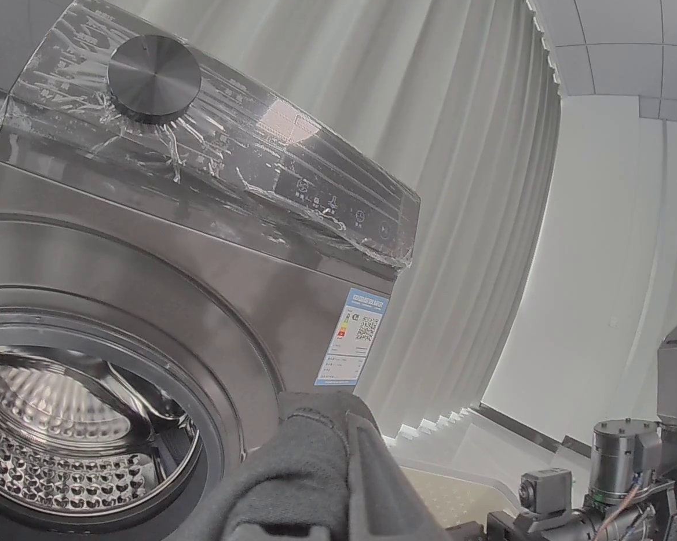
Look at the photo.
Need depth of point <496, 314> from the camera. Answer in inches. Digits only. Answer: 73.2
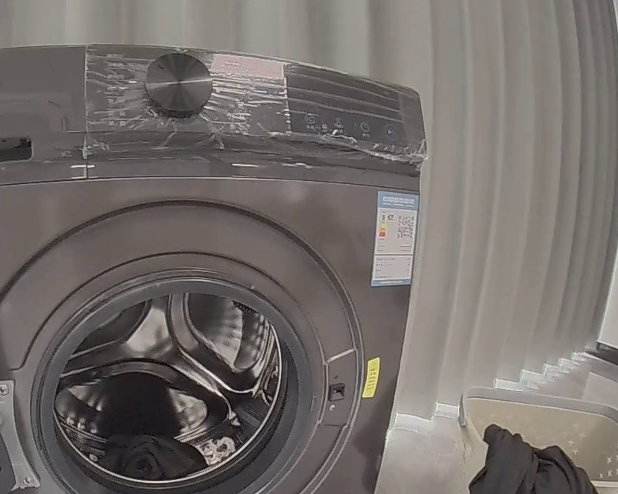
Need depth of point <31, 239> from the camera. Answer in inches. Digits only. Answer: 11.1
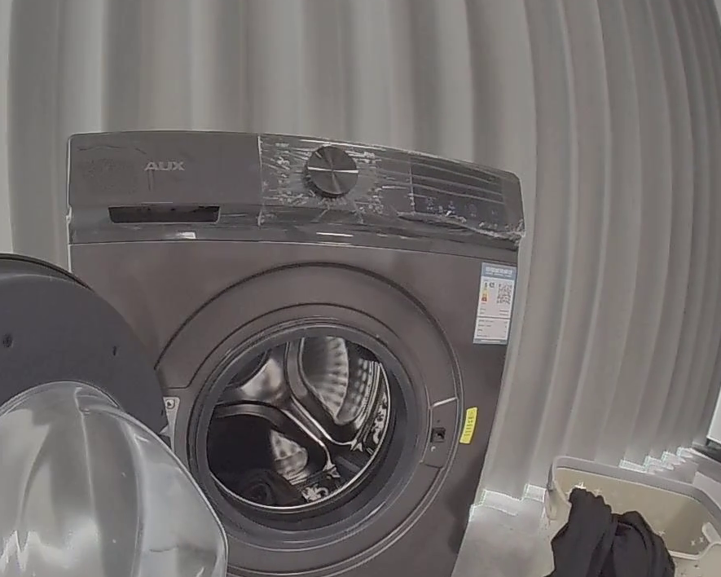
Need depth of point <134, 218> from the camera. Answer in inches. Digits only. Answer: 16.5
